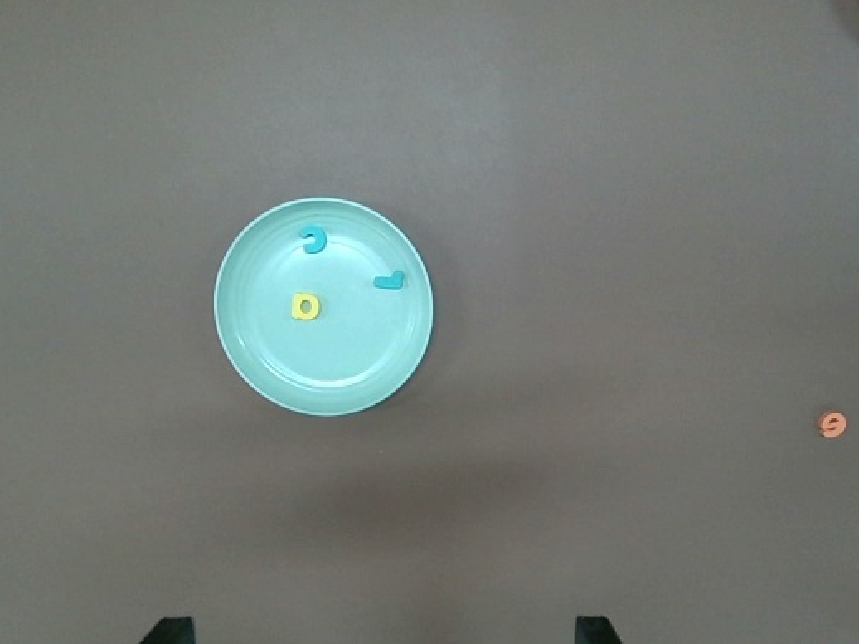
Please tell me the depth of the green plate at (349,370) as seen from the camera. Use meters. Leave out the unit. 0.612
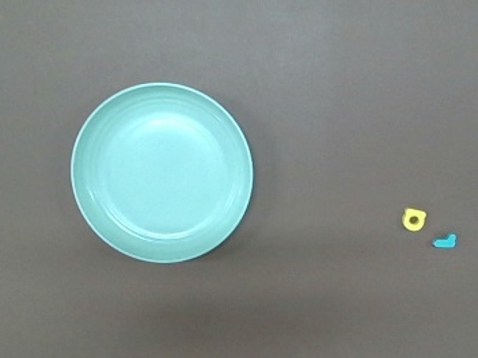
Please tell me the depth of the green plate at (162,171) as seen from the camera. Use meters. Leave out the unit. 0.592
